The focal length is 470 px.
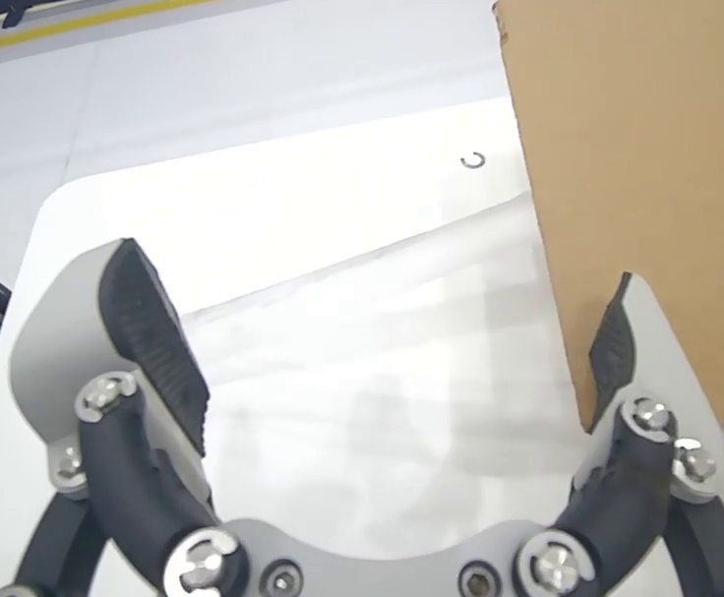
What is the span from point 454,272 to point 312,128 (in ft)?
3.798

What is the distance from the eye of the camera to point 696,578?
0.073 m

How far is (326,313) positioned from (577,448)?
6.07 inches

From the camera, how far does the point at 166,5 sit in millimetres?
1820

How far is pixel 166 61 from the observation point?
1.602m

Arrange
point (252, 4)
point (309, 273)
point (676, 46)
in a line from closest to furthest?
point (676, 46), point (309, 273), point (252, 4)

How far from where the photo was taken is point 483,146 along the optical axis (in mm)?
350

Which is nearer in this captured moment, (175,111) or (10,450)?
(10,450)

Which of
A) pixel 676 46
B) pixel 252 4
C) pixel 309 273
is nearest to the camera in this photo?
pixel 676 46

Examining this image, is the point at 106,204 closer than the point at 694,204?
No

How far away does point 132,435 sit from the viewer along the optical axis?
0.075 m

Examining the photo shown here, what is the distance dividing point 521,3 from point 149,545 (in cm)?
24.6

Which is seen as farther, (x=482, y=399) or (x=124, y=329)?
(x=482, y=399)

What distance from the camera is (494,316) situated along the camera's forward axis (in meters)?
0.276

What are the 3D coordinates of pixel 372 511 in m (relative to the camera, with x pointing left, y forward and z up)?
(-0.005, 0.231, -0.101)

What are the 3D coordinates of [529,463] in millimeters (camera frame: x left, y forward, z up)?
(-82, 233, -81)

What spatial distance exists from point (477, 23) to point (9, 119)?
5.328 feet

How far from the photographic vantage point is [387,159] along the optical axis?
0.353 metres

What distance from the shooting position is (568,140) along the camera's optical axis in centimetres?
15.8

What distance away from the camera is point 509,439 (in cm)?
24.1

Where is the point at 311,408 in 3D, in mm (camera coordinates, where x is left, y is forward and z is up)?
(27, 260, -59)

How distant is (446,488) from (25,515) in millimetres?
213

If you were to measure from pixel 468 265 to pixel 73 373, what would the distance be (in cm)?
24.8
